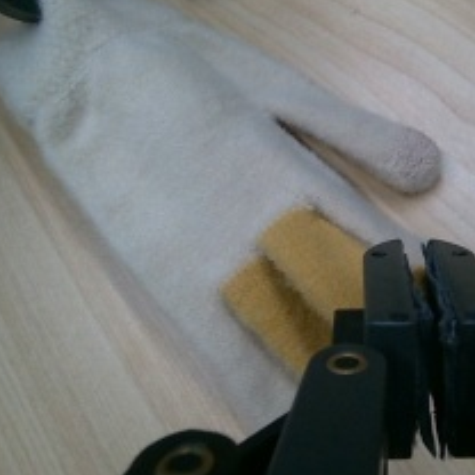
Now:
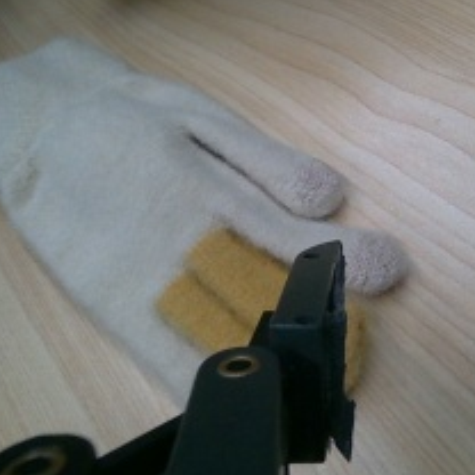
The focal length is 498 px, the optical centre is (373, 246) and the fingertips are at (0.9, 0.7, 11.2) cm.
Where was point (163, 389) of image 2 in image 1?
[230, 391]
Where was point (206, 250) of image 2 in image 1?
[285, 232]
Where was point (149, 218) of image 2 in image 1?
[227, 191]
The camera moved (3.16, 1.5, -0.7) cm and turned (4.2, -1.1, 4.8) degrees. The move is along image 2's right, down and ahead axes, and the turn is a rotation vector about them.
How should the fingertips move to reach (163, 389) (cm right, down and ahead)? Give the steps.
In image 1: (230, 391)
Lens distortion: small
With the camera's turn undone = (230, 391) rotated by (-4.2, 1.1, -4.8) degrees = (251, 442)
Disparity in x = 251 − 163 = 88 px
Pixels from centre = 251 − 373 = -122 px
Depth = (focal length × move right − pixels from centre × move ahead) / disparity = (498 × 3.16 − (-122) × (-0.7)) / 88 = (1573.68 − 85.4) / 88 = 1488.28 / 88 = 16.9 cm
Right of the camera = (x − centre x) × depth / focal length = (163 − 373) × 16.9 / 498 = -7.1 cm
Down from the camera = (y − centre y) × depth / focal length = (389 − 246) × 16.9 / 498 = 4.9 cm
Offset = (right, down, depth) − fingertips = (-7.1, 4.9, 16.9) − (0.9, 0.7, 11.2) = (-8.0, 4.2, 5.7) cm
Would the fingertips close on that exact spot? no
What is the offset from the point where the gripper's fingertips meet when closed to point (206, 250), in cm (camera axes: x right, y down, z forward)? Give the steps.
In image 1: (285, 232)
Lens distortion: small
With the camera's turn undone = (285, 232) rotated by (-4.2, 1.1, -4.8) degrees = (295, 275)
Disparity in x = 295 − 206 = 89 px
Pixels from centre = 295 − 373 = -78 px
Depth = (focal length × move right − pixels from centre × move ahead) / disparity = (498 × 3.16 − (-78) × (-0.7)) / 89 = (1573.68 − 54.6) / 89 = 1519.08 / 89 = 17.1 cm
Right of the camera = (x − centre x) × depth / focal length = (206 − 373) × 17.1 / 498 = -5.7 cm
Down from the camera = (y − centre y) × depth / focal length = (250 − 246) × 17.1 / 498 = 0.1 cm
Offset = (right, down, depth) − fingertips = (-5.7, 0.1, 17.1) − (0.9, 0.7, 11.2) = (-6.6, -0.6, 5.9) cm
Would the fingertips close on that exact spot? no
